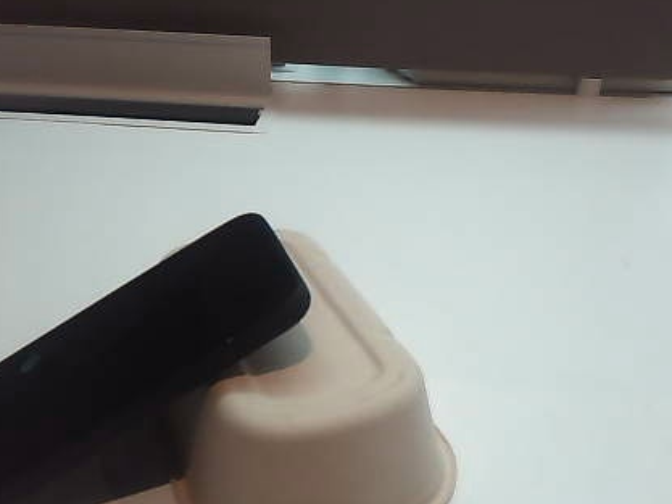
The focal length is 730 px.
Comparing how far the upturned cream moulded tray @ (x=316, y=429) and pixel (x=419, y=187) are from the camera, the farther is pixel (x=419, y=187).
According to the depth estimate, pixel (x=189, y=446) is 11in from the camera.
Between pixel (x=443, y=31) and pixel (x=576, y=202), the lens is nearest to pixel (x=576, y=202).
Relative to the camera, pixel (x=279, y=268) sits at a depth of 11in.
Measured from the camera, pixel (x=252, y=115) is 27in away.
